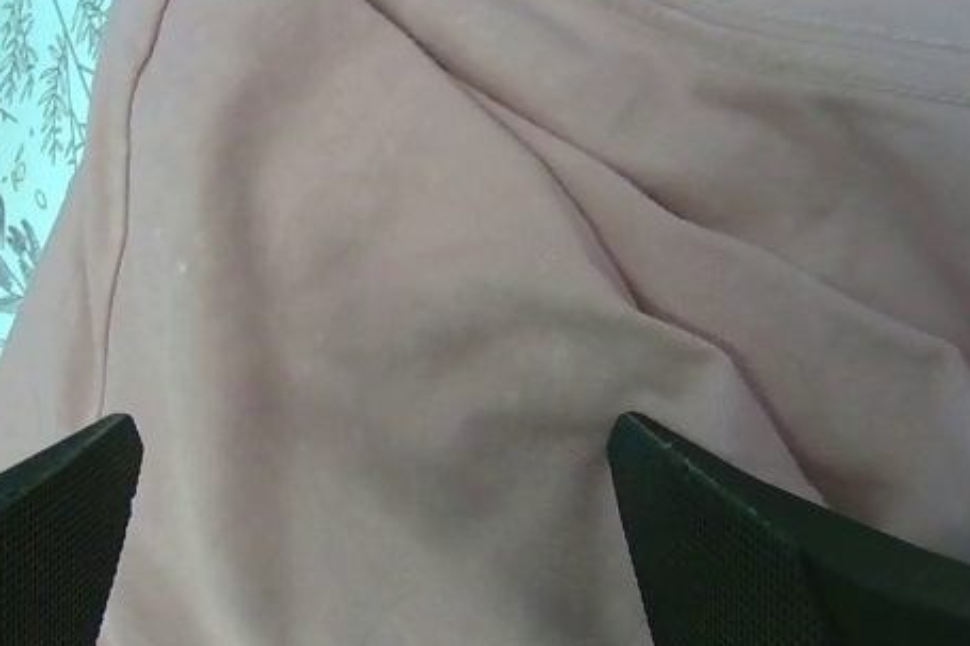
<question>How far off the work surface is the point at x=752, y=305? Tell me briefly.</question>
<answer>It's 0.000 m up.</answer>
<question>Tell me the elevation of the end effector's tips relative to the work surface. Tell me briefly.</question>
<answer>The drop is 0.030 m.</answer>
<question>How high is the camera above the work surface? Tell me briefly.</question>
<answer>It's 0.150 m up.</answer>
